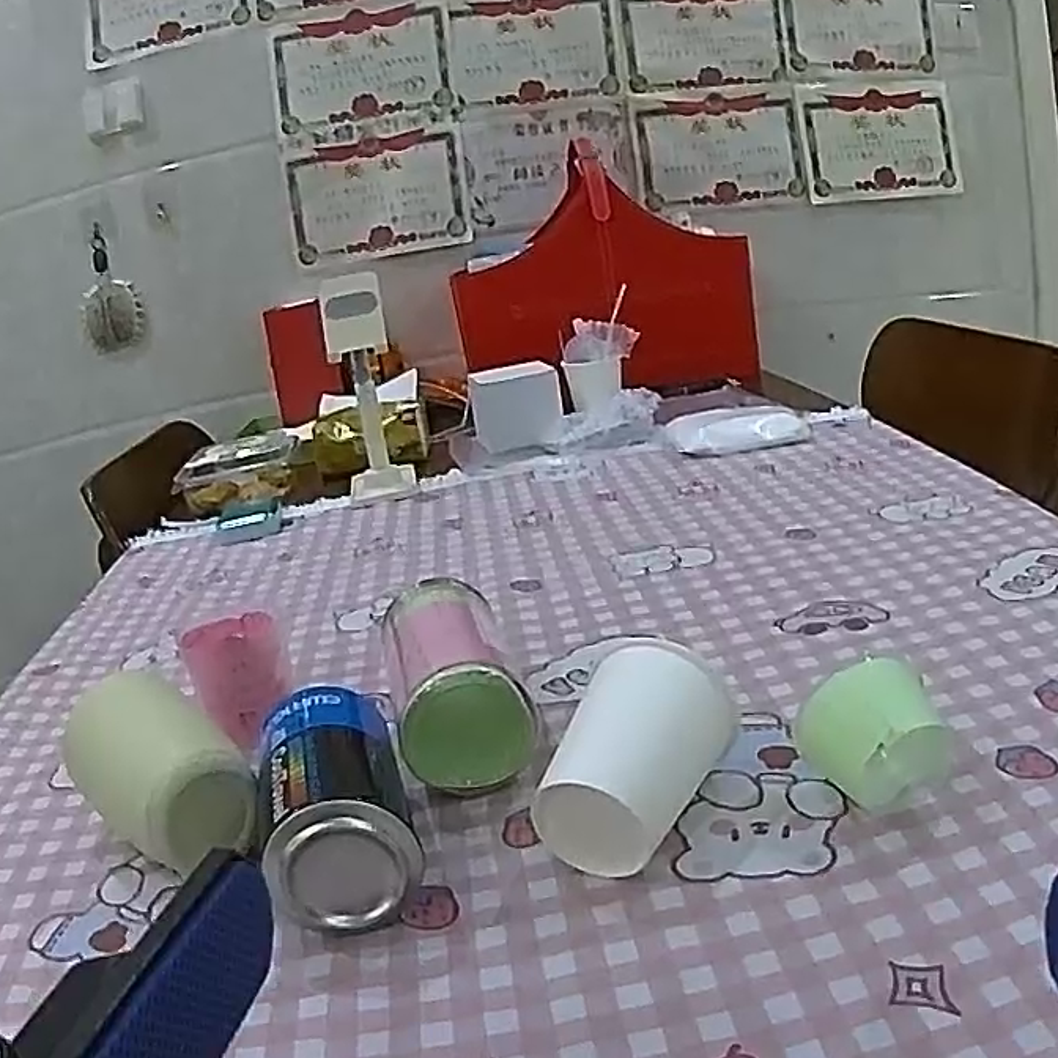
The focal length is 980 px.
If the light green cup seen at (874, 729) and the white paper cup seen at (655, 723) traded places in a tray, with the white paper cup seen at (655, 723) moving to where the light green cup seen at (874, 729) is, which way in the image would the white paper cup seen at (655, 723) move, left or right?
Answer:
Right.
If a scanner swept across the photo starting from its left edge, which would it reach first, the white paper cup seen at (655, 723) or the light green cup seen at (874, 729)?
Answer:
The white paper cup.
